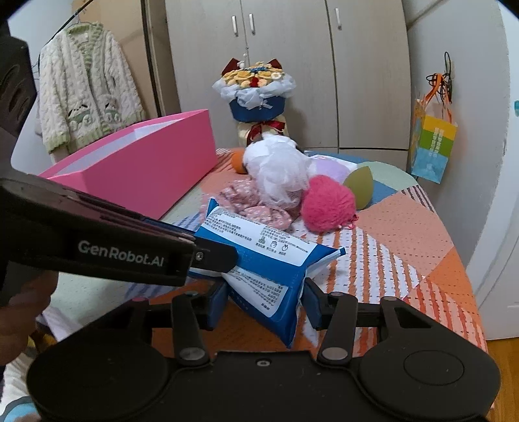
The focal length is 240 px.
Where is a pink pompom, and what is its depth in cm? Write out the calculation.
Position in the image: (328, 203)
Opposite edges: (324, 175), (330, 230)
Size in pixels = sqrt((330 - 324)^2 + (230 - 175)^2) = 55 px
True size ≈ 5.7 cm
Distance from the camera = focal length * true size / size in pixels = 240 * 5.7 / 55 = 24.9 cm
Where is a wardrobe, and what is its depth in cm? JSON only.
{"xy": [344, 52], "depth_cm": 74.6}
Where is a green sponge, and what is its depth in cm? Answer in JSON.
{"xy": [359, 180], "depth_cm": 26.7}
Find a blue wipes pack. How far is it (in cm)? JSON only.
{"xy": [274, 260], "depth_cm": 13.7}
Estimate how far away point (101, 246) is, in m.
0.063
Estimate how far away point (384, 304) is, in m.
0.082
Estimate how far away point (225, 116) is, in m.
0.985
